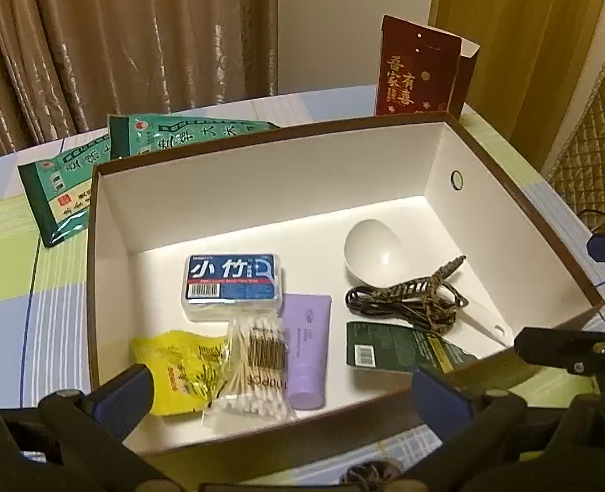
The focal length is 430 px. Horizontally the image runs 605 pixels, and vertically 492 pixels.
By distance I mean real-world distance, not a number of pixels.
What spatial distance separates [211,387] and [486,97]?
0.77m

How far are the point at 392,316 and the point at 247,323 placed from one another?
0.13m

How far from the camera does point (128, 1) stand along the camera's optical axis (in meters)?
1.10

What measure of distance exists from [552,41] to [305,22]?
67.6 centimetres

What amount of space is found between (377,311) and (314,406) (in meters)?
0.10

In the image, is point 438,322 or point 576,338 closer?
point 576,338

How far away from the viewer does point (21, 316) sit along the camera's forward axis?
0.35 m

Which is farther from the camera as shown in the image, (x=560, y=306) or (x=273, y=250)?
(x=273, y=250)

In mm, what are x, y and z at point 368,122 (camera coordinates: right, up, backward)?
(62, 116, -384)

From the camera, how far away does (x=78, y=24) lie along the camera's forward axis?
1075 millimetres

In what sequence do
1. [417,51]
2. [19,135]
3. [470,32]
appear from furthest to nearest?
[19,135] > [470,32] > [417,51]

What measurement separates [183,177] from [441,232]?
274mm

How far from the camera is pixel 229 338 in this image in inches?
12.73

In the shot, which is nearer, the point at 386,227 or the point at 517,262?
the point at 517,262

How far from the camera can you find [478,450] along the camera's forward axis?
6.6 cm

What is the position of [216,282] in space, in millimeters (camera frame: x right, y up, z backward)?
(-73, -30, -354)

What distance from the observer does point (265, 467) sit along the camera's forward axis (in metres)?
0.25

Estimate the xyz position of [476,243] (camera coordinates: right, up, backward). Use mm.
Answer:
(175, 4, -403)

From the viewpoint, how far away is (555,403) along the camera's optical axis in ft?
1.05

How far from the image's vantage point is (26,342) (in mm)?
332

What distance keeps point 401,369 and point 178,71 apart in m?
1.37

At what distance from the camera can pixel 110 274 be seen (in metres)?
0.31

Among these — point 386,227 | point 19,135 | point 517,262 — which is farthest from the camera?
point 19,135
